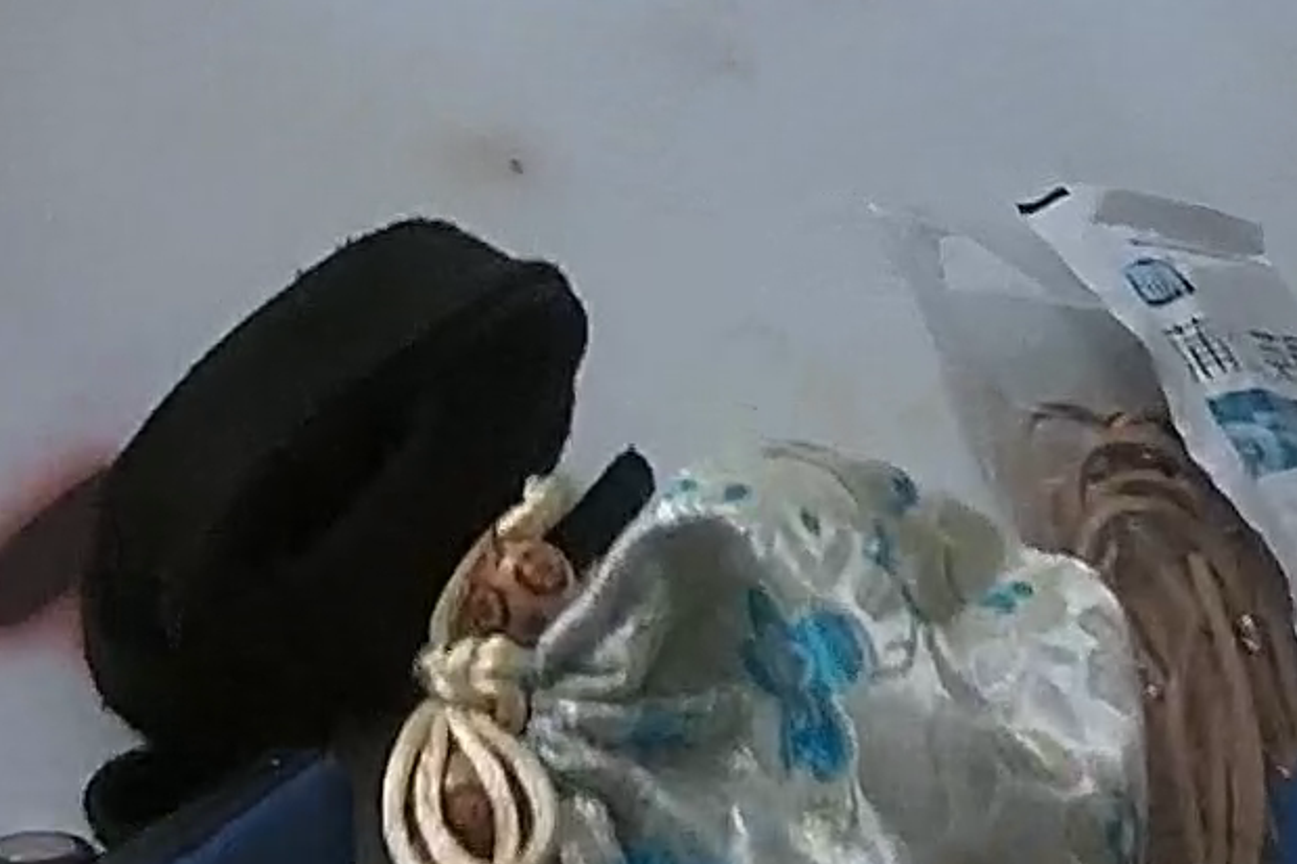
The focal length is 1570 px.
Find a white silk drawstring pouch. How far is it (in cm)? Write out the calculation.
Pixel: (783, 791)
Endpoints: (385, 782), (1140, 749)
Size in the image = sqrt((1140 - 385)**2 + (782 - 749)**2) = 756 px
Physical size ~ 7.6 cm
Distance = focal length * physical size / size in the image = 1570 * 7.6 / 756 = 15.8 cm
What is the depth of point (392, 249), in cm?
16.7
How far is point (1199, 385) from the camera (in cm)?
23.7
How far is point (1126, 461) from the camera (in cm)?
22.9
